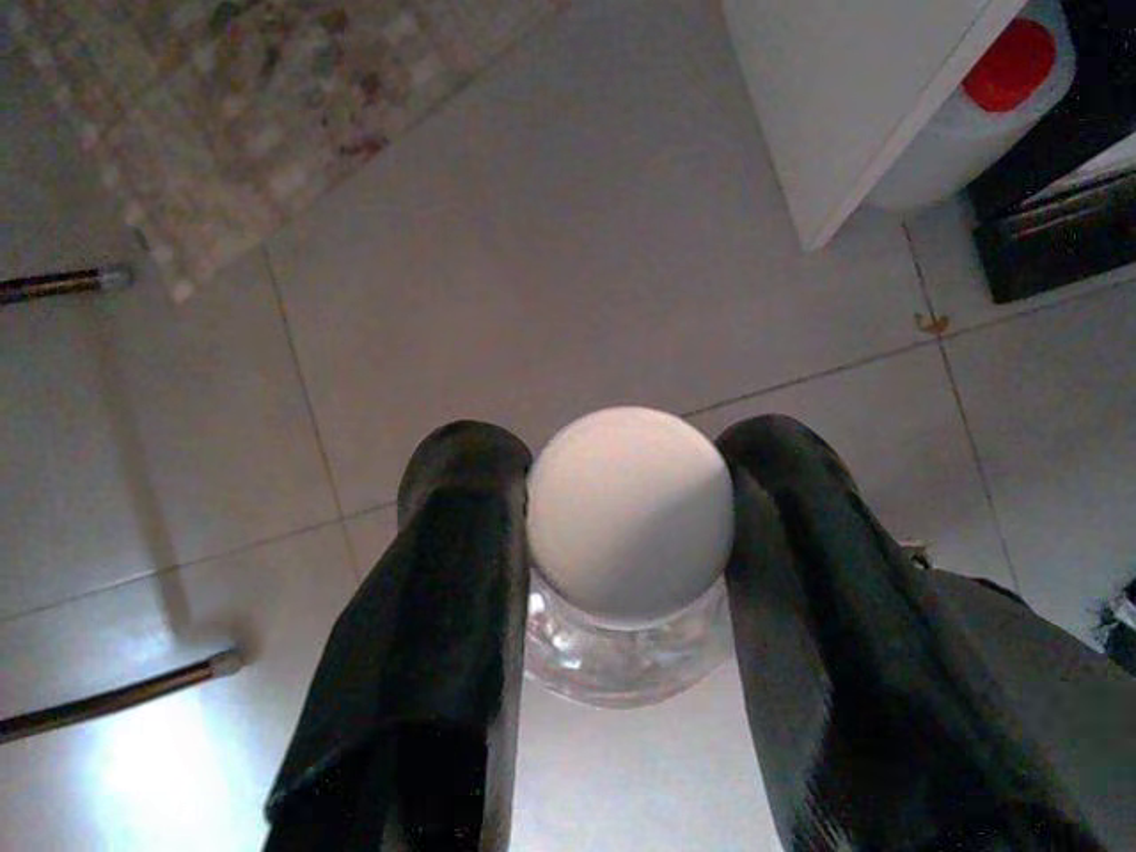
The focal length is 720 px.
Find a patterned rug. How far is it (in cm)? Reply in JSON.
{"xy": [222, 114], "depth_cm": 72.6}
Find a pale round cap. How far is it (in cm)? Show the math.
Location: (629, 487)
Endpoints: (630, 407), (630, 627)
Span in the image = 627 - 407 = 220 px
Physical span: about 2.7 cm
Depth = focal length * physical span / span in the image = 720 * 2.7 / 220 = 8.8 cm
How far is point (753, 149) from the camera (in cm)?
63.2
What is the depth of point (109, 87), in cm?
74.7
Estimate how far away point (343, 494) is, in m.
0.743
